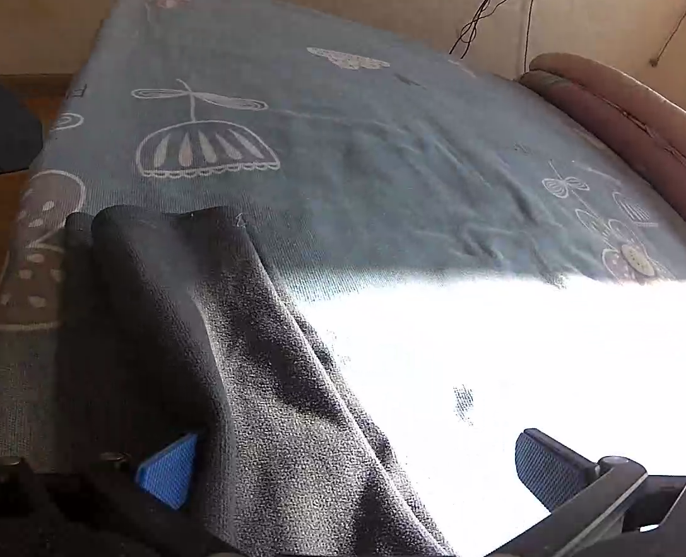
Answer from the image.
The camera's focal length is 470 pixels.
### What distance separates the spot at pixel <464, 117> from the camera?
585 mm

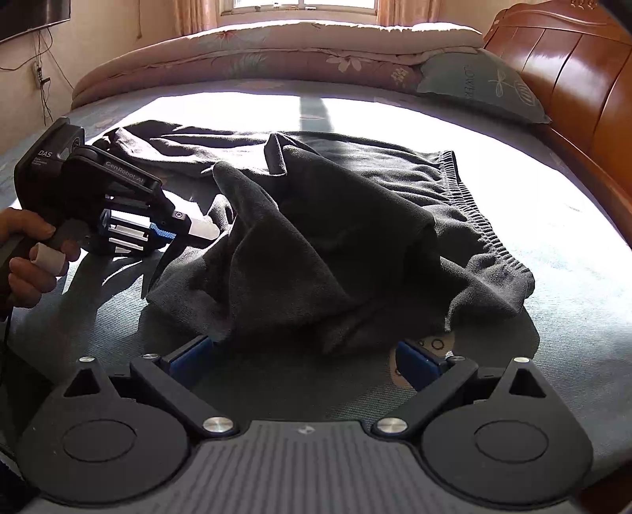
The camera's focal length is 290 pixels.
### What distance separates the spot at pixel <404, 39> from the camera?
706 mm

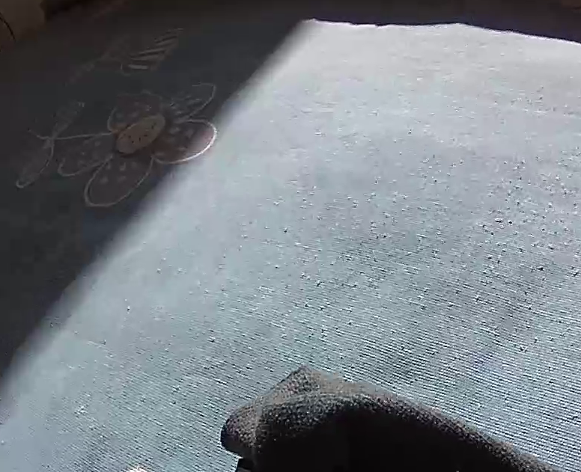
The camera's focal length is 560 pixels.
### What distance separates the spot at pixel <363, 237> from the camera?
316 mm

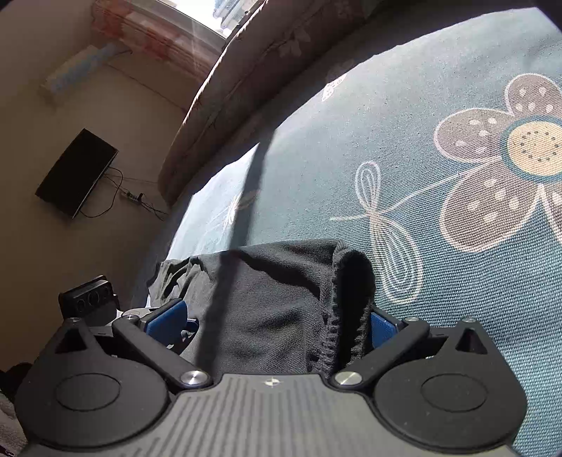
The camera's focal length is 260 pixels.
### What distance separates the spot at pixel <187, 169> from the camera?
1250 mm

